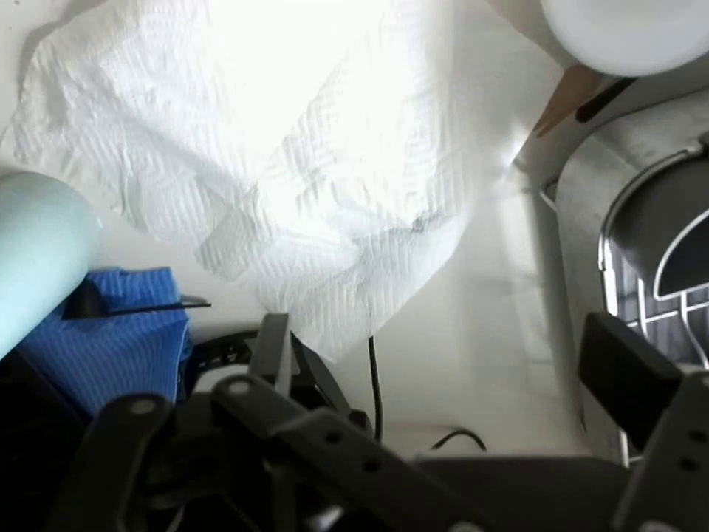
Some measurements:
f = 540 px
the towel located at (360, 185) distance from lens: 0.41 m
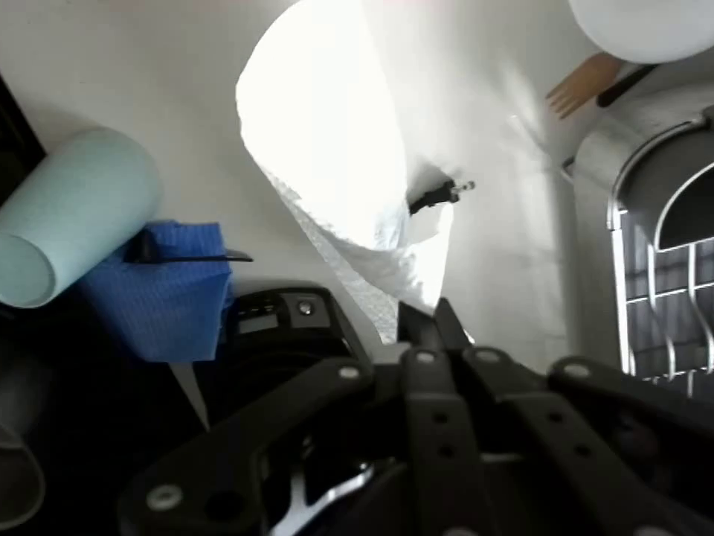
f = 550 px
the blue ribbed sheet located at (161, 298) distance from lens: 0.52 m
